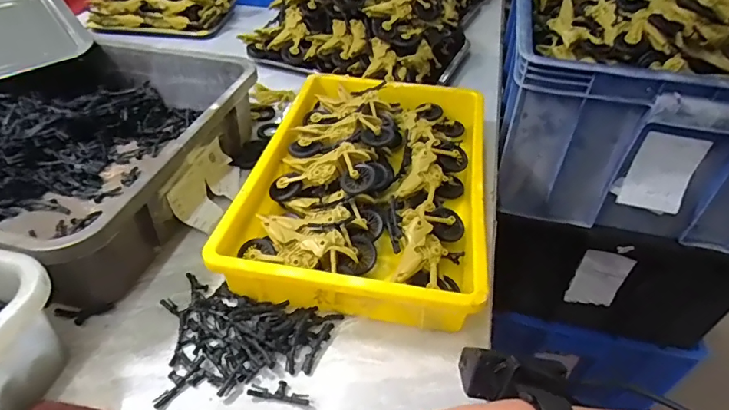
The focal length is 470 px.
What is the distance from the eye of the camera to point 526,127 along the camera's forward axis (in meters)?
0.58

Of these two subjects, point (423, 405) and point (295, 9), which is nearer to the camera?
point (423, 405)

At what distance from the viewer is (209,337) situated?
0.41 m

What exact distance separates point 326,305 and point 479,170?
0.21m

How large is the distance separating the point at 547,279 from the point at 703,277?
0.683 feet

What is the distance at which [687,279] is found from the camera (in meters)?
0.68

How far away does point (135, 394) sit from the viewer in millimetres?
376

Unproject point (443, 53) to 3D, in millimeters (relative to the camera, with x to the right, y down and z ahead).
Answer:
(133, -257, 792)

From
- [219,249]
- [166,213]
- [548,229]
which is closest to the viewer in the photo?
[219,249]

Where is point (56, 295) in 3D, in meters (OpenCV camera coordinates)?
(-0.286, 0.084, 0.434)

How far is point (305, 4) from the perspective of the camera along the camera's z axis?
78.4 centimetres

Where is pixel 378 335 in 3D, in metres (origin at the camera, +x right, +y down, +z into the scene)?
(0.013, 0.116, 0.418)

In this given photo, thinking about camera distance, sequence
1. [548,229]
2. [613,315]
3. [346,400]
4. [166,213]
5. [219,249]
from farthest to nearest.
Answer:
[613,315] → [548,229] → [166,213] → [219,249] → [346,400]

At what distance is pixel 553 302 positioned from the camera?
0.77m

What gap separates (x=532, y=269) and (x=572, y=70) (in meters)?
0.34

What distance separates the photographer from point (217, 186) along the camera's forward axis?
1.800 ft

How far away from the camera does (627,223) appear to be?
629 mm

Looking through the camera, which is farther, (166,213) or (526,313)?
(526,313)

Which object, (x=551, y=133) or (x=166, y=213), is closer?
(x=166, y=213)

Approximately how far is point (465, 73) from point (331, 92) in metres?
0.24

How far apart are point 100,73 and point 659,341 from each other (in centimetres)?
95.6

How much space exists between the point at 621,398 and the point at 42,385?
896mm

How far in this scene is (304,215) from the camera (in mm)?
493
